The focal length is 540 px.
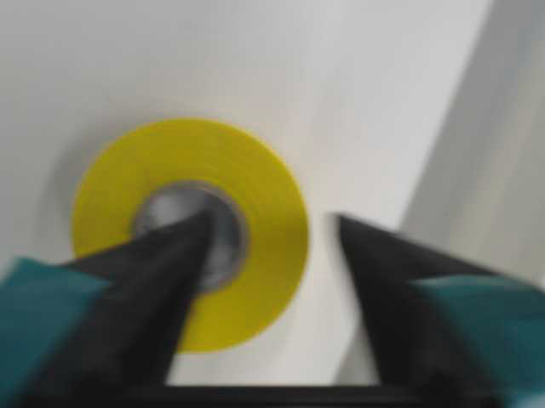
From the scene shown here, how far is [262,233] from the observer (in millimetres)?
168

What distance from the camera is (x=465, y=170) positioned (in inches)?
7.14

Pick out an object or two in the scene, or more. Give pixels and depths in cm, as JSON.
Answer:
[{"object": "tape", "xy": [274, 224], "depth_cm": 16.7}]

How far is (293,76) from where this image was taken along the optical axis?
0.176 m

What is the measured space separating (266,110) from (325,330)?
8.0cm

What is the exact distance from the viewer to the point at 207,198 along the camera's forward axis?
0.168 meters

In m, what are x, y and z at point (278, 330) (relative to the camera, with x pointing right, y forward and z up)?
(0.005, 0.192, -0.046)

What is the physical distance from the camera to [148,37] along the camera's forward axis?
0.569 feet

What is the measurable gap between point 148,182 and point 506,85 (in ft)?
0.392

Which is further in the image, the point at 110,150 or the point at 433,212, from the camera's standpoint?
the point at 433,212

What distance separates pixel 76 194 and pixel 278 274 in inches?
2.90

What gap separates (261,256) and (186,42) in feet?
0.237

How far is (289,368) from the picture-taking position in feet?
0.639

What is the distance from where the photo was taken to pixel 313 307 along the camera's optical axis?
19.1 centimetres

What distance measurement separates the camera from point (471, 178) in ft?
0.592

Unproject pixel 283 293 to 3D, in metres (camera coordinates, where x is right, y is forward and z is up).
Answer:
(0.006, 0.171, -0.029)
